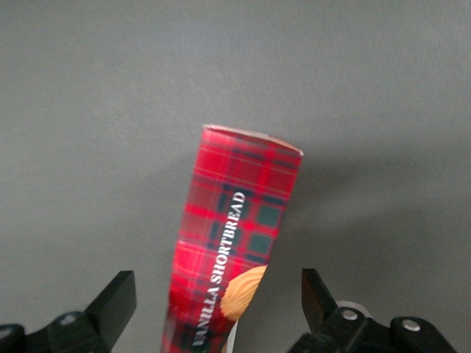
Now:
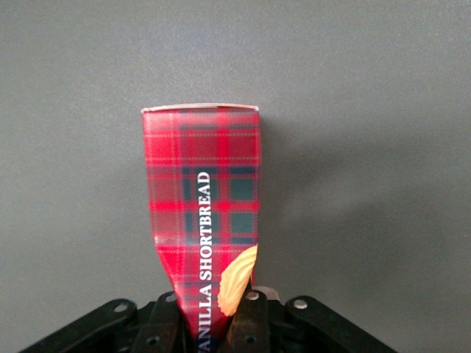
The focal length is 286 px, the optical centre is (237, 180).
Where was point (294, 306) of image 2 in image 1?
on the gripper
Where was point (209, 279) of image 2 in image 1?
[218, 282]
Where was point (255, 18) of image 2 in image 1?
[271, 44]
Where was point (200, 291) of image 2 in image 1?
[208, 290]
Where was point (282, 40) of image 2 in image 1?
[295, 66]
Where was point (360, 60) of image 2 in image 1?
[364, 89]
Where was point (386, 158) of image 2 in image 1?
[383, 180]
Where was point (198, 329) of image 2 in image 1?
moved
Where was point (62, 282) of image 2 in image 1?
[72, 276]
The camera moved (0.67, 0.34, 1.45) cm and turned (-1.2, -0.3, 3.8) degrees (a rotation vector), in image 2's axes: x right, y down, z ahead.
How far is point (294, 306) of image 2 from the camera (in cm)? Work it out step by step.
Same point in image 1: it moves with the camera, so can't triangulate
Depth ≈ 10.7 cm
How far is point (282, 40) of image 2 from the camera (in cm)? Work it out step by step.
Same point in image 1: (295, 66)
Lens distortion: small
Without the rotation = (295, 66) rotated by (1.2, 0.3, -3.8) degrees = (289, 55)
Shift in y = 55 − 40 = 15 px
Pixels from centre = 55 − 180 = -125 px
Depth = (focal length × move down − pixels from centre × move ahead) / shift = (286 × 0.34 − (-125) × 1.45) / 15 = (97.24 − (-181.25)) / 15 = 278.49 / 15 = 18.6 cm
